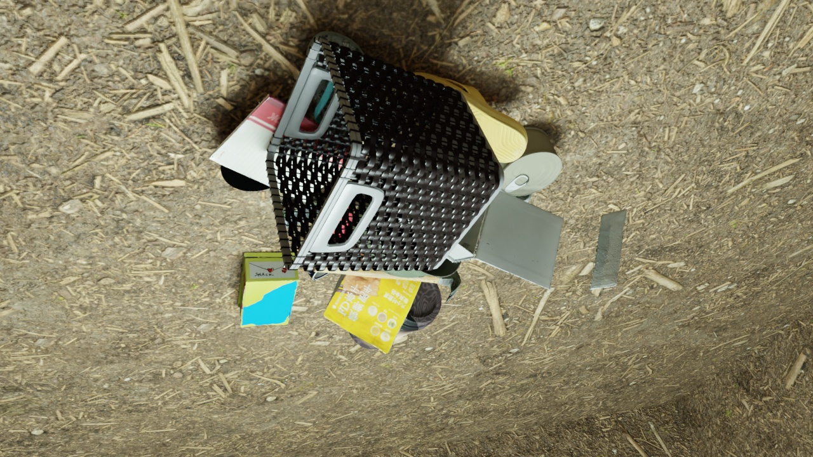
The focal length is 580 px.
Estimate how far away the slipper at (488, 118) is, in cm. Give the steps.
Opposite edges: (422, 72), (509, 163)
True size across the line of sight ≈ 21.6 cm
Size in pixels = √((509 - 422)² + (163 - 72)²) = 126 px
Depth = focal length · true size / size in pixels = 580 · 21.6 / 126 = 99.4 cm
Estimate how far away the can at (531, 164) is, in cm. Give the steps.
Opposite edges: (544, 131), (511, 195)
True size across the line of sight ≈ 14.3 cm
Size in pixels = √((544 - 511)² + (195 - 131)²) = 72 px
Depth = focal length · true size / size in pixels = 580 · 14.3 / 72 = 115.2 cm
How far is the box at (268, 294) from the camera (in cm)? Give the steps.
Opposite edges: (268, 252), (268, 325)
True size across the line of sight ≈ 16.8 cm
Size in pixels = 325 - 252 = 73 px
Depth = focal length · true size / size in pixels = 580 · 16.8 / 73 = 133.5 cm
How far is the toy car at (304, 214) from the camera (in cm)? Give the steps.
Opposite edges: (282, 201), (324, 201)
True size across the line of sight ≈ 8.5 cm
Size in pixels = 324 - 282 = 42 px
Depth = focal length · true size / size in pixels = 580 · 8.5 / 42 = 117.4 cm
